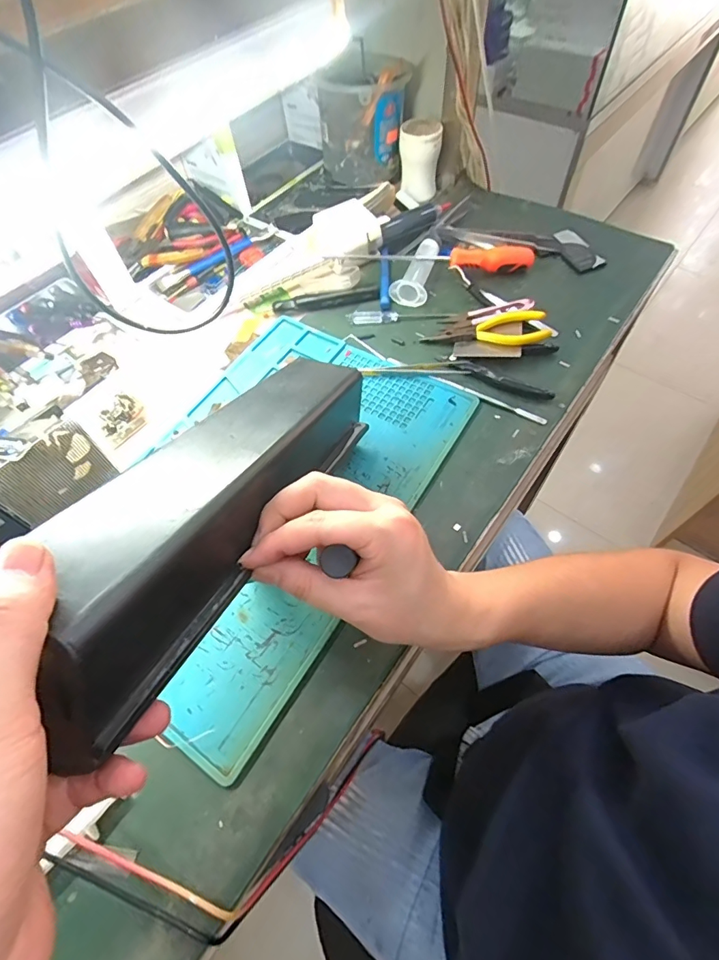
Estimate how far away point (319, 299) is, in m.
0.530
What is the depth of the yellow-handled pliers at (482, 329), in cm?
48.7
